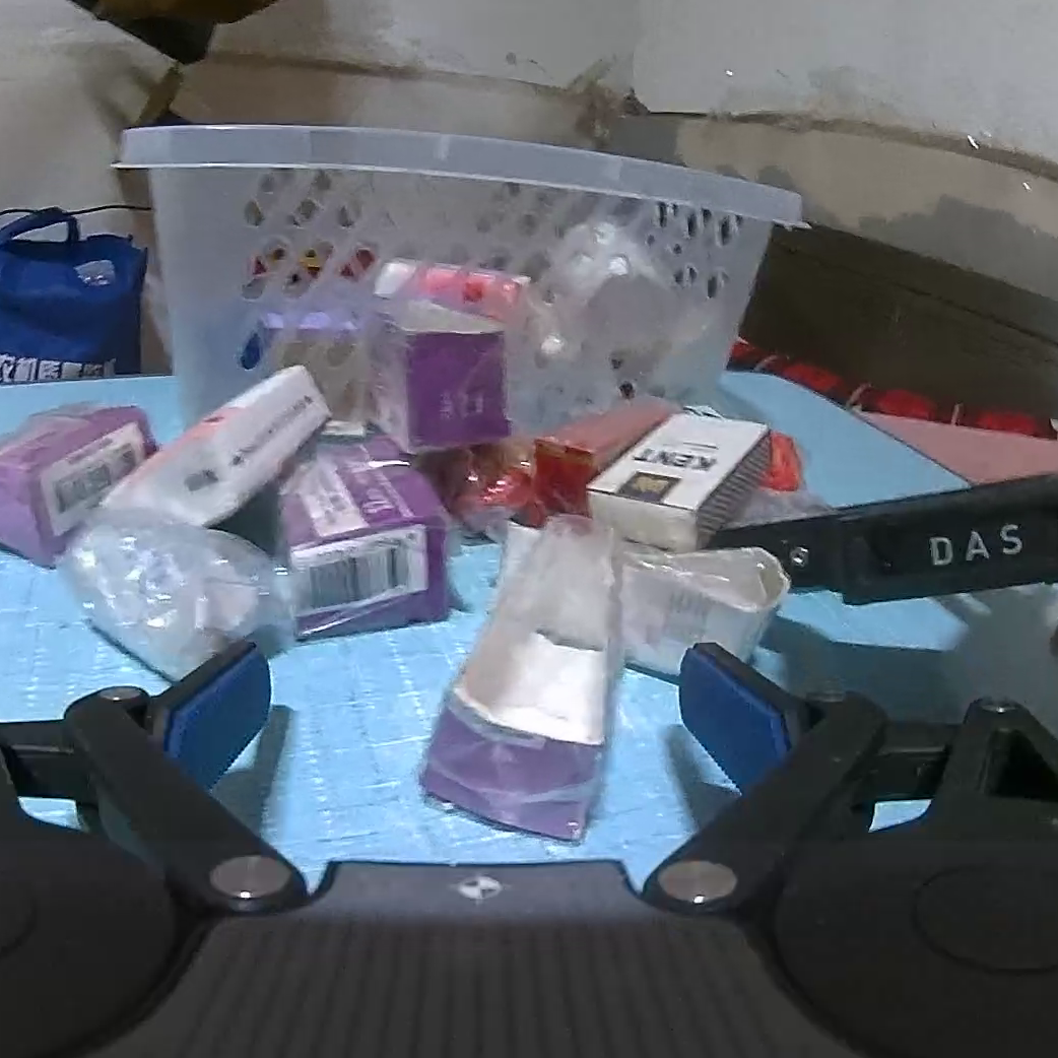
Where along the depth axis is the purple box located at column 361, row 519, counting from the camera? Round it. About 20 cm.
Looking at this photo, what's the depth of the blue shopping bag? Round it. About 69 cm.
will need to grip the purple box located at column 361, row 519, how wide is it
Round it. About 4 cm.
How distant is the purple box located at column 361, row 519 from the blue shopping bag located at column 17, row 308? Round it. About 69 cm.
